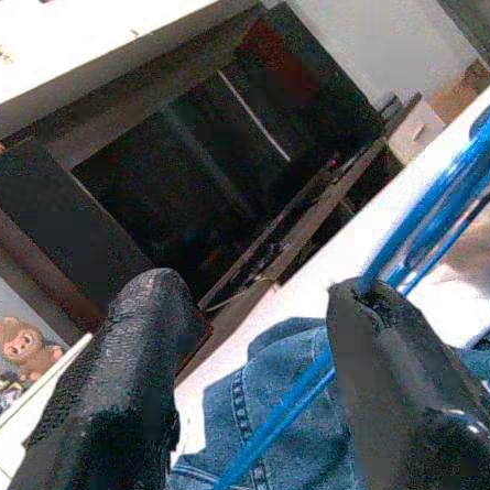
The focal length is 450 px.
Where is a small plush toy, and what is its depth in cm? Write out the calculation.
Location: (21, 340)
Opposite edges: (7, 359), (37, 329)
Span in the image = sqrt((37 - 7)^2 + (359 - 329)^2) = 42 px
True span: about 13.0 cm
Depth = focal length * true span / span in the image = 450 * 13.0 / 42 = 139.3 cm
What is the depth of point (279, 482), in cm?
24.5
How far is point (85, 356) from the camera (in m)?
0.07
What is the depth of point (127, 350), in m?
0.07
